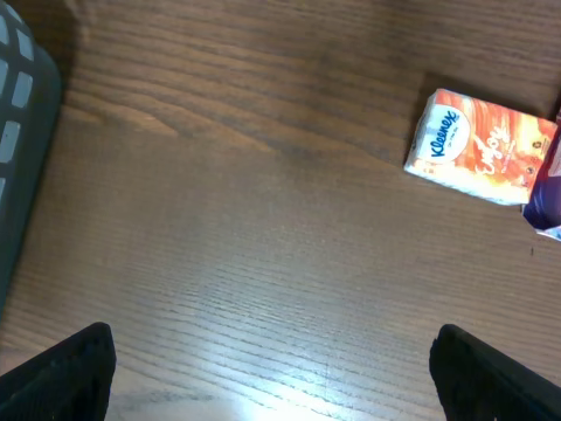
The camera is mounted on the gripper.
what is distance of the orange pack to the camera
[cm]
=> 22.9 centimetres
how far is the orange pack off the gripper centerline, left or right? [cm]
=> 12.9 centimetres to the right
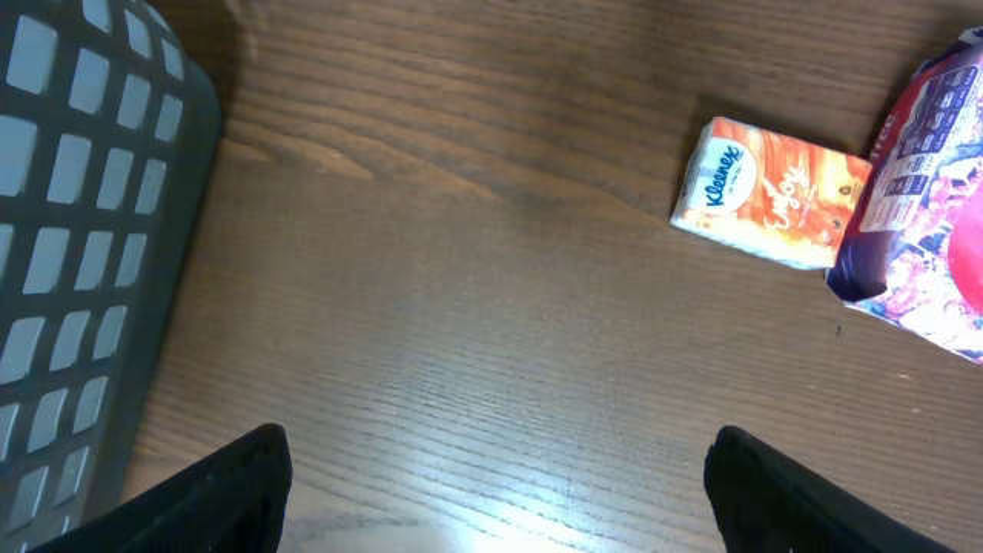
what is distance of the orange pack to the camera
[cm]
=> 22.9 centimetres
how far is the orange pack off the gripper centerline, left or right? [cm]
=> 12.8 centimetres to the right
